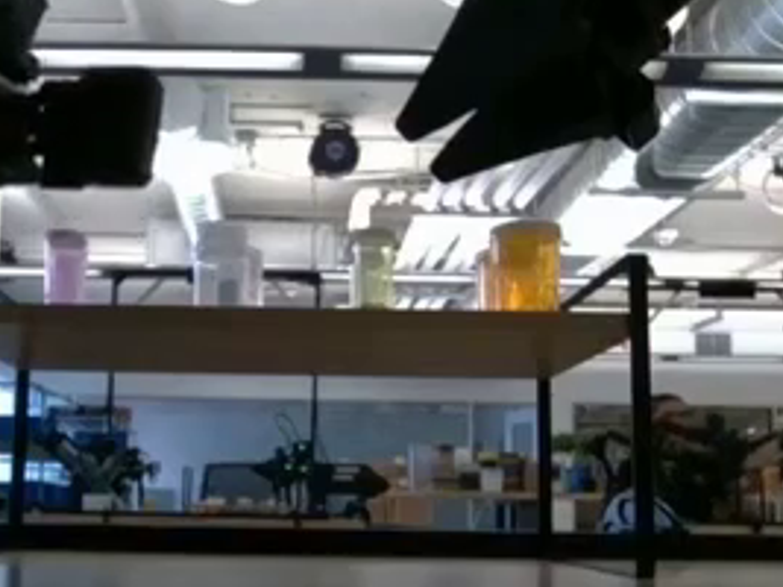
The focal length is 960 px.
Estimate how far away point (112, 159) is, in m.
0.49
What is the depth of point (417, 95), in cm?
38.7
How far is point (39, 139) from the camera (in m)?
0.52
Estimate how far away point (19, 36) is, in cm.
49.4
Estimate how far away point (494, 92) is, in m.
0.37
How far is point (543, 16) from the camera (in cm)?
35.1
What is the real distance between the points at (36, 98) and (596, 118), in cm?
29.1
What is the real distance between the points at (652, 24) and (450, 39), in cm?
8.0
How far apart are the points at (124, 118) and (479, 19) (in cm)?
19.6
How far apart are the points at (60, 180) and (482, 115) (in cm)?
23.6
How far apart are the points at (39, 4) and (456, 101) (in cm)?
26.1
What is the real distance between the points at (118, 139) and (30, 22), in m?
0.09
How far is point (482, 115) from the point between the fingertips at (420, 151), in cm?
3.8
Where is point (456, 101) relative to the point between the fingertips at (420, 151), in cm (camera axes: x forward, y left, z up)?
-3.6, -0.8, 1.0
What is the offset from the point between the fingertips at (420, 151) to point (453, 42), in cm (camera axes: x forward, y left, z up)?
-3.7, -0.7, 3.2
